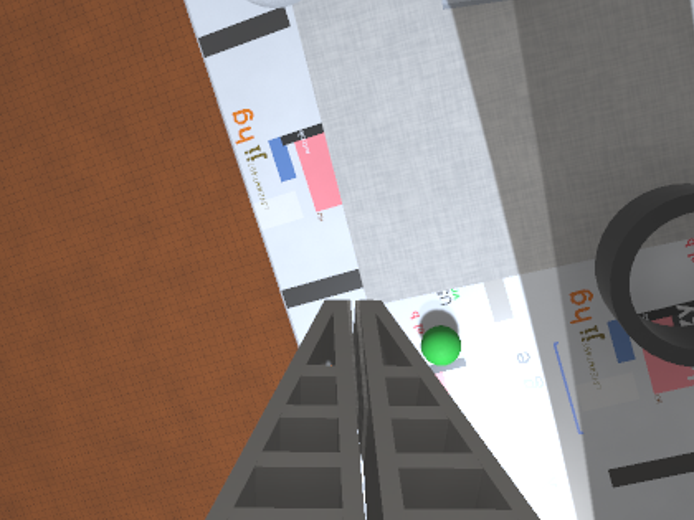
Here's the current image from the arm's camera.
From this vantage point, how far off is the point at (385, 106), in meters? 0.464 m.
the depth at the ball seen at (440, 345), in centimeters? 46.2 cm.
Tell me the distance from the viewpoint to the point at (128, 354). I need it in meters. 1.455 m.
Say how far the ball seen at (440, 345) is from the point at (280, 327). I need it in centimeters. 95.8 cm.
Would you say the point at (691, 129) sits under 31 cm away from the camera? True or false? False.
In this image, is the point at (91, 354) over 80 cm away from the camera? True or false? True.
